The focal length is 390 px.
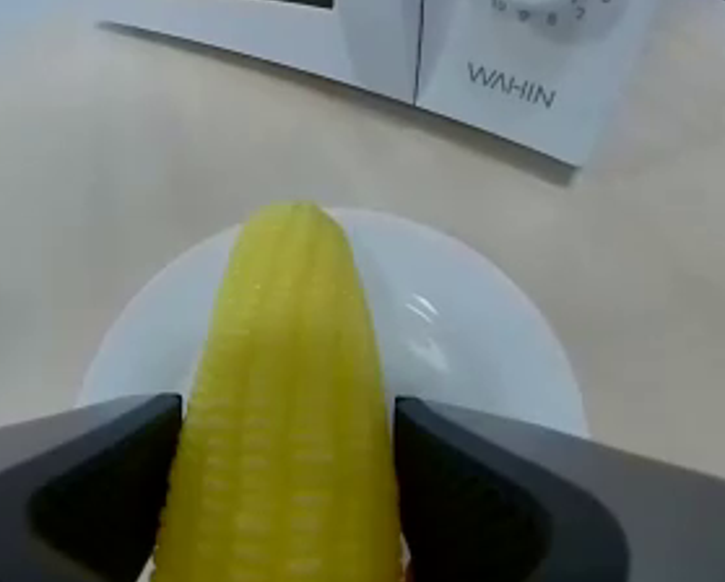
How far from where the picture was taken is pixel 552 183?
0.560 feet

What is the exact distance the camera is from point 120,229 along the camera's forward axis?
6.23 inches

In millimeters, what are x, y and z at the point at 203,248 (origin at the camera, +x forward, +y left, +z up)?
(142, 61, 15)

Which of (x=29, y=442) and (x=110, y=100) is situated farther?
(x=110, y=100)

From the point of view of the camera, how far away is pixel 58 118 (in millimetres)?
204

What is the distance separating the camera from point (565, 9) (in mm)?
103

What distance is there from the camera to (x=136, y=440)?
66 millimetres

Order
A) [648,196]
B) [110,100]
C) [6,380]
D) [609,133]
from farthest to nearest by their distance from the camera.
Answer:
[110,100]
[609,133]
[648,196]
[6,380]

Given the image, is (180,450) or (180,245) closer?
(180,450)

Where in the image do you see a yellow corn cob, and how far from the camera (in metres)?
(271, 523), 0.067 metres

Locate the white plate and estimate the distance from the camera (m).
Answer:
[500, 323], 0.131 m

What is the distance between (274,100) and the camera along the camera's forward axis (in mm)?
202

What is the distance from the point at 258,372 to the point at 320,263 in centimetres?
3.4

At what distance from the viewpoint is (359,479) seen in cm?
7.8

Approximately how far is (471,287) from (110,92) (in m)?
0.264

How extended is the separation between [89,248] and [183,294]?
6.5cm

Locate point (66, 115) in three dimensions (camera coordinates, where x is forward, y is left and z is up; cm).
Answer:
(20.4, 20.4, 11.6)

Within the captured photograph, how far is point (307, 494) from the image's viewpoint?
0.071 m

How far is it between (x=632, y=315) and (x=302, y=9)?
19.6 centimetres
